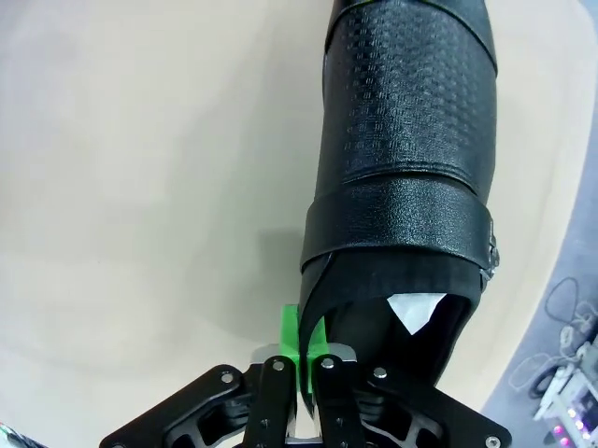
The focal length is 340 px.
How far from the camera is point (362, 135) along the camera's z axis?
113mm

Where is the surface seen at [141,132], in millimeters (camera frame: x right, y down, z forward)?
(-89, -56, 173)

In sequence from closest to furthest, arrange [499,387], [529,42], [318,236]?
[318,236] < [529,42] < [499,387]

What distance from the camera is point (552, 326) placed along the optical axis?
132.2 centimetres

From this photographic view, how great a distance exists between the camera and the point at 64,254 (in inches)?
8.09

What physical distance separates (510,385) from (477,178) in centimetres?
196.0

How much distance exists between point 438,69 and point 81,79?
0.630 feet

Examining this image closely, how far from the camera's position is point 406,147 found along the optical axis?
4.19 inches

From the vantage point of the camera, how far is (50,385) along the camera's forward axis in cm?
27.0

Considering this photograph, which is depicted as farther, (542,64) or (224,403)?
(542,64)

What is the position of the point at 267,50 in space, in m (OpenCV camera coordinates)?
(-0.016, -0.092, 0.156)

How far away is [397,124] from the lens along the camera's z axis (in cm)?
10.8

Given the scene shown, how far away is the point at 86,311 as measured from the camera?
0.736 feet

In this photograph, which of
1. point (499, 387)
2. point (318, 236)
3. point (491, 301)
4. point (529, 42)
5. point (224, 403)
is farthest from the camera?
point (499, 387)

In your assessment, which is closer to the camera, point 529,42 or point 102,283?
point 529,42

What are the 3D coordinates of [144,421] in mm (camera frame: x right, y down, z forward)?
(-44, 55, 79)

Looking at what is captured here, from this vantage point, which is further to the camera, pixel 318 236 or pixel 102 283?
pixel 102 283

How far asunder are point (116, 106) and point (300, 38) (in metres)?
0.110

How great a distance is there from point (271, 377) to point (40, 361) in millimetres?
311

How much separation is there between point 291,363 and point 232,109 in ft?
0.422

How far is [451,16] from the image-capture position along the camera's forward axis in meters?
0.108

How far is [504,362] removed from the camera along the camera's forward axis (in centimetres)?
23.5

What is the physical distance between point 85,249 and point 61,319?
8.5cm
